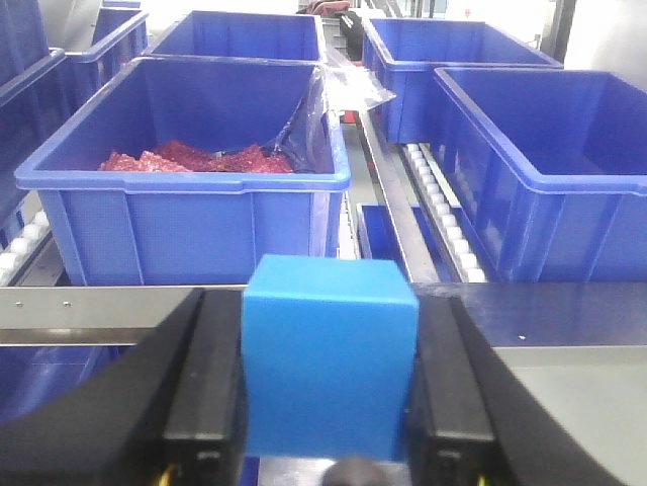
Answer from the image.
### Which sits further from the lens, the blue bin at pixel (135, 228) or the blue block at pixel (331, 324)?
blue bin

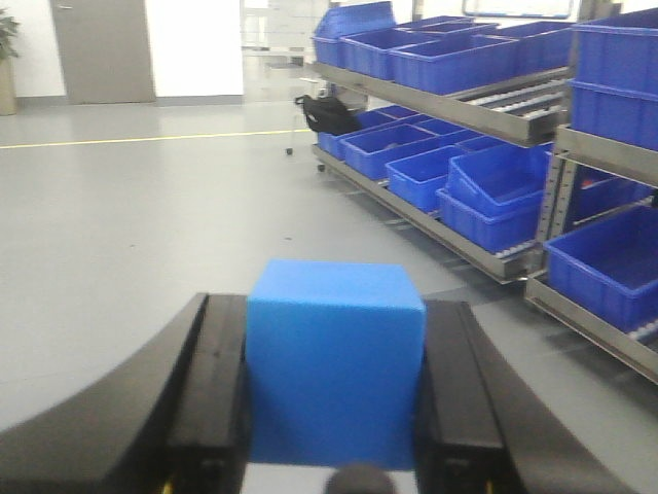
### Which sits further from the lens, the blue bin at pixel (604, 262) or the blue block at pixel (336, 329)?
blue bin

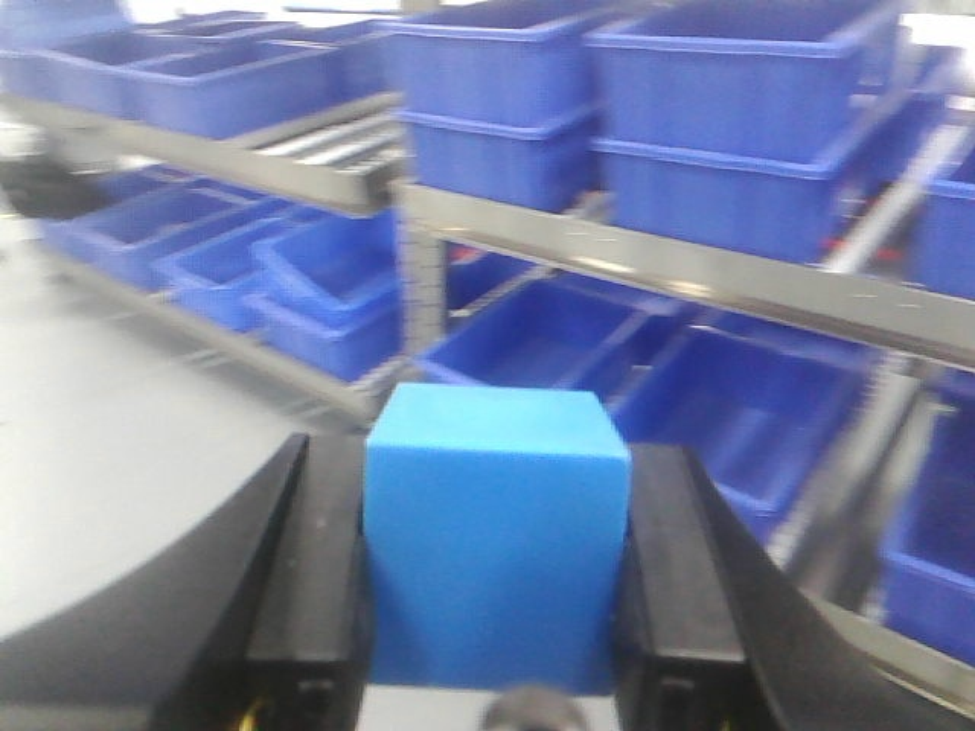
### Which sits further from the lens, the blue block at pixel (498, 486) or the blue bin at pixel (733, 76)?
blue bin

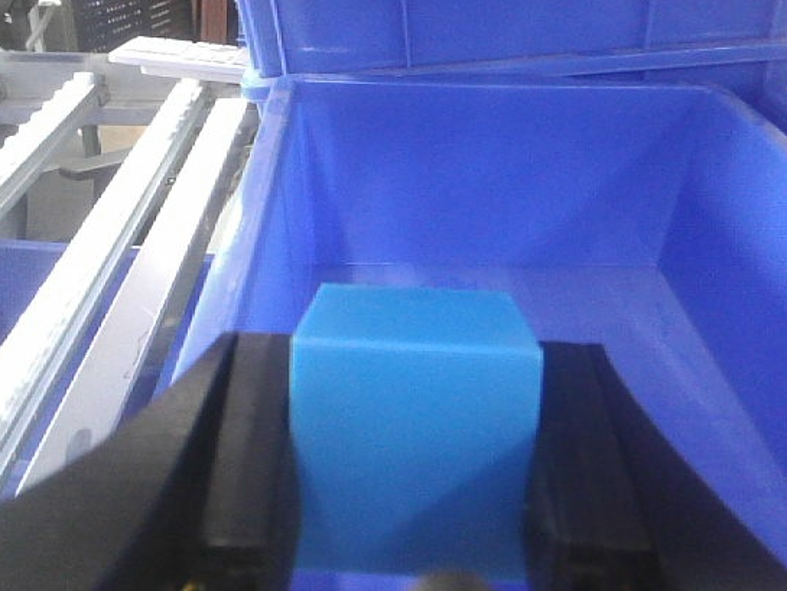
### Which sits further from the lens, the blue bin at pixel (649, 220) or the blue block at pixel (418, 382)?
blue bin

